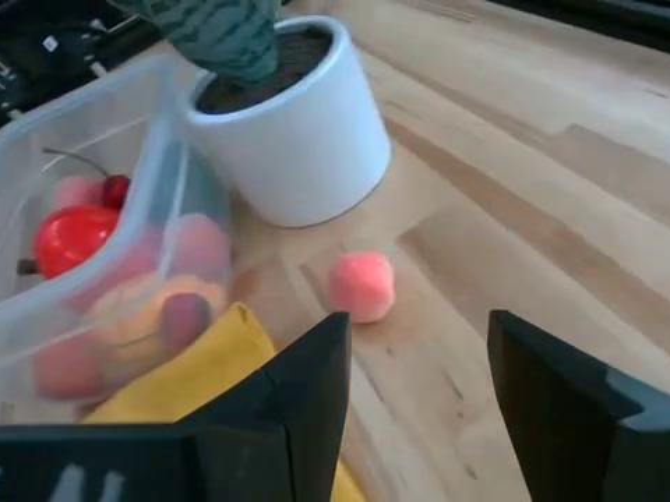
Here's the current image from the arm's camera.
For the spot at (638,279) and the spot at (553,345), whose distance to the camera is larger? spot at (638,279)
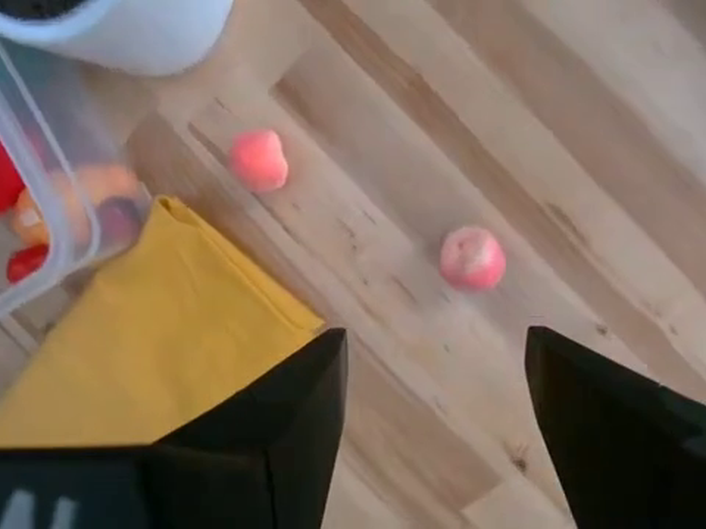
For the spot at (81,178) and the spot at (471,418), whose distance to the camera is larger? spot at (471,418)
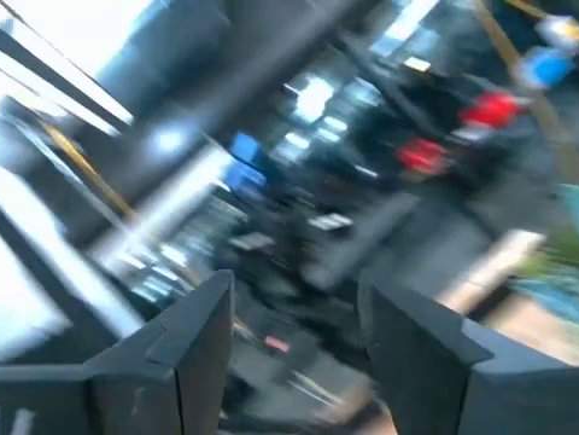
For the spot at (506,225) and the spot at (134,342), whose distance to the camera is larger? spot at (506,225)
